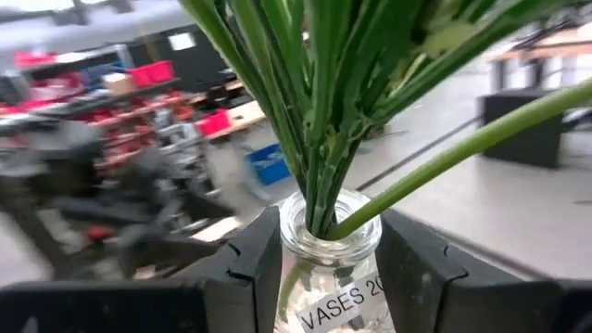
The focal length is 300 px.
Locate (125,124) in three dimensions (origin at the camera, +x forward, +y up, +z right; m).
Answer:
(2.216, 0.310, -1.268)

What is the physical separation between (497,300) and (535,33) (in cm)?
286.4

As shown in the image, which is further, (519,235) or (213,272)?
(519,235)

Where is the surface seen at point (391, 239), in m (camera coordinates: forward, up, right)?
(0.083, -0.020, 0.027)

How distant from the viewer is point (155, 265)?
32.0 centimetres

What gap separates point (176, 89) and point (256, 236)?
8.358ft

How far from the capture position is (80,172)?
1.060 feet

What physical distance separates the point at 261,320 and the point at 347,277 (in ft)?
0.111

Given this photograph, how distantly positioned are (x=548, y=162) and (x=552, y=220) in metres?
0.591

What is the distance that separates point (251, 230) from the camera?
0.271 feet

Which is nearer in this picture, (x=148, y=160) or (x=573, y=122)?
(x=148, y=160)

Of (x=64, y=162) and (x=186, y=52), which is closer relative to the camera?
(x=64, y=162)

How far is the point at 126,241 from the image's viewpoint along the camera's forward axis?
0.967ft

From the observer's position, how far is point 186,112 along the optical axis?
243.6 centimetres

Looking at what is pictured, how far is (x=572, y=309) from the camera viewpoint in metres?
0.035

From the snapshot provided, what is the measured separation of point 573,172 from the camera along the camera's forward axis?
202.0 cm

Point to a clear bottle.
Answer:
(330, 269)

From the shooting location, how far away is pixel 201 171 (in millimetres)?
2530
